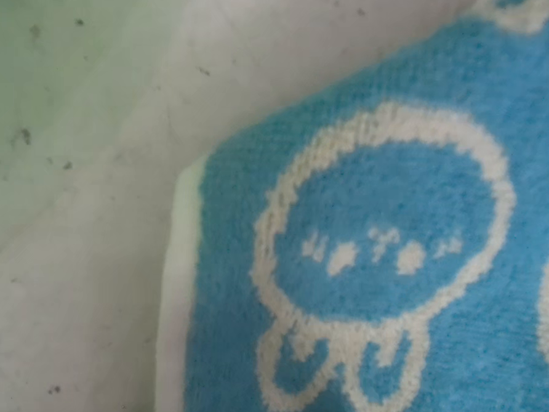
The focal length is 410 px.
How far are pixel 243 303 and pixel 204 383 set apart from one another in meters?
0.02

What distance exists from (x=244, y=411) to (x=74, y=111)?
0.221 feet

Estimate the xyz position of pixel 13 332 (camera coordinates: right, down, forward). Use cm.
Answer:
(-5.6, 2.5, 8.3)

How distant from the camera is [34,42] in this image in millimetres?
76

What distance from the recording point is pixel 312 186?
0.08 metres

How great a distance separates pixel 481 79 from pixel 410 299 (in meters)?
0.04

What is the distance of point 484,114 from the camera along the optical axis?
7.9cm

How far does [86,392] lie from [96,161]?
4.9 cm

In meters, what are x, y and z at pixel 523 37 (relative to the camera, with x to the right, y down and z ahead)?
(0.042, -0.027, 0.077)

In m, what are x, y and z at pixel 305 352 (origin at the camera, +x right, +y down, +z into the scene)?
(0.006, 0.028, 0.085)

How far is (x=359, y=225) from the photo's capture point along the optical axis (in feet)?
0.27

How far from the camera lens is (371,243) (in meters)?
0.08

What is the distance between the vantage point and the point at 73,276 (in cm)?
8.4

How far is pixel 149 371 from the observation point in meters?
0.09

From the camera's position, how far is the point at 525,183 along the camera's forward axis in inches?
3.23

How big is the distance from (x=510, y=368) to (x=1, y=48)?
0.12 meters

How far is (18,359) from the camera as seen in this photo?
3.31 inches

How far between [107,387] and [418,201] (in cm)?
7.6
